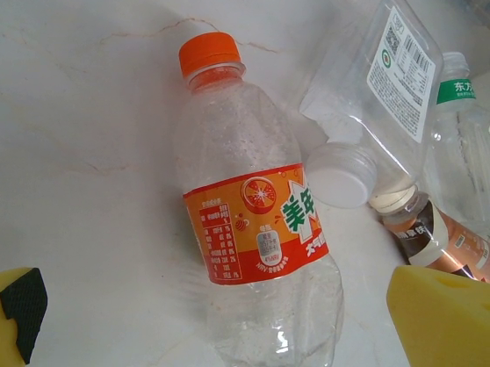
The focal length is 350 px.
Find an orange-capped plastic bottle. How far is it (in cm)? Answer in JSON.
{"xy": [253, 235], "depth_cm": 13.4}
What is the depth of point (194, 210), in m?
0.151
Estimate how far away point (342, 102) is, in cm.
19.3
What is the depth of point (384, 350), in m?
0.233
